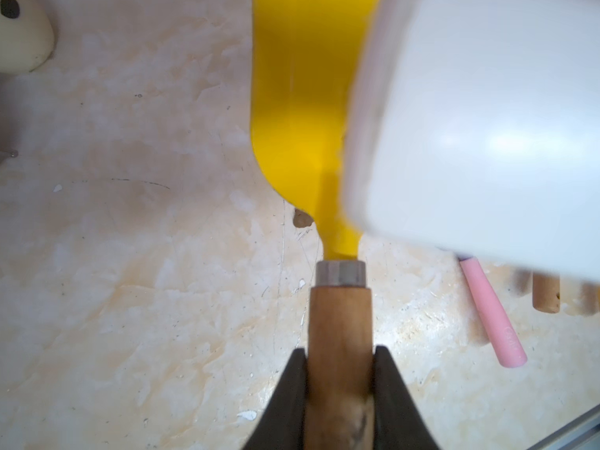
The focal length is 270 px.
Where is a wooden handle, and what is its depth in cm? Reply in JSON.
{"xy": [340, 329], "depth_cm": 8.2}
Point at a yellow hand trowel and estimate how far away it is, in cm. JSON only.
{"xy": [311, 15], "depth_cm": 9.6}
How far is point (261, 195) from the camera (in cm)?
25.6
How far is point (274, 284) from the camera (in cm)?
25.4
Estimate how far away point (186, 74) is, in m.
0.251
